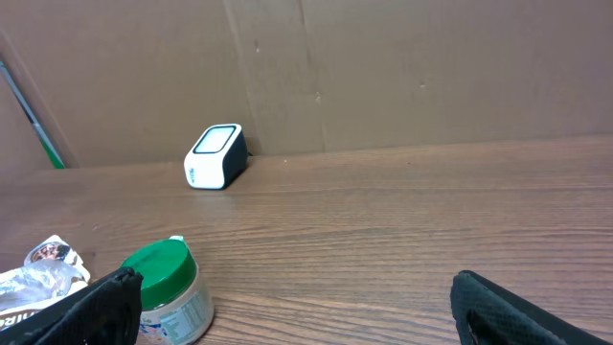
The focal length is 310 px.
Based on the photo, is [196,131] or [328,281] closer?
[328,281]

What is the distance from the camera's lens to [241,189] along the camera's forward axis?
56.7 centimetres

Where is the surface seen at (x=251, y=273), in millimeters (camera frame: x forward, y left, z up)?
(367, 62, -121)

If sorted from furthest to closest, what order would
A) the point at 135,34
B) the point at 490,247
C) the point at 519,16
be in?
the point at 135,34
the point at 519,16
the point at 490,247

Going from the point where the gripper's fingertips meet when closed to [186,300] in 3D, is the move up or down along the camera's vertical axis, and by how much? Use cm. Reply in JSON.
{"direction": "down", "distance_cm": 7.8}

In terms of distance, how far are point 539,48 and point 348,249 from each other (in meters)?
0.428

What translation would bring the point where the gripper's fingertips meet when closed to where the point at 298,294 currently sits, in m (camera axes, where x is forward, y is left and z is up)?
(0.231, 0.005, -0.095)

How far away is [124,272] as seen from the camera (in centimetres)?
8.8

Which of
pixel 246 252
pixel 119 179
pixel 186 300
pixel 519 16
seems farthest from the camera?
pixel 119 179

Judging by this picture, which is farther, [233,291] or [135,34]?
[135,34]

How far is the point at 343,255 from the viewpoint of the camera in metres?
0.367

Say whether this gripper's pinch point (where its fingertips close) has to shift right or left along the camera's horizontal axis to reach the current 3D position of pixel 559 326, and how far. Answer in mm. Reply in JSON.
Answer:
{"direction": "right", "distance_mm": 52}

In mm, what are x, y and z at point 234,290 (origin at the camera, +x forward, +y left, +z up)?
(348, 78, -134)

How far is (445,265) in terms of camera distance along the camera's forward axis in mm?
324

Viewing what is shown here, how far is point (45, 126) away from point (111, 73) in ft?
1.153

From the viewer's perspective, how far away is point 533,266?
0.994ft

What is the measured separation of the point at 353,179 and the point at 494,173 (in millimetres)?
211

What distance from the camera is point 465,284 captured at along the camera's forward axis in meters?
0.087

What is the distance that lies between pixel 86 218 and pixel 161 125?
0.270 metres

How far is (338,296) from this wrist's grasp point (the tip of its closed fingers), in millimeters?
241

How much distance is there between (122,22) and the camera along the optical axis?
0.645m

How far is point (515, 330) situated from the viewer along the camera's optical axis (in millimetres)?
68

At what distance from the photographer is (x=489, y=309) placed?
0.076 m

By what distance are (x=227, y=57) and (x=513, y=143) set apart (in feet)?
1.807

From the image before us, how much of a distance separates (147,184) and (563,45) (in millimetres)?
791

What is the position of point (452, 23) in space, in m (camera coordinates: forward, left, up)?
(0.485, -0.234, 0.232)
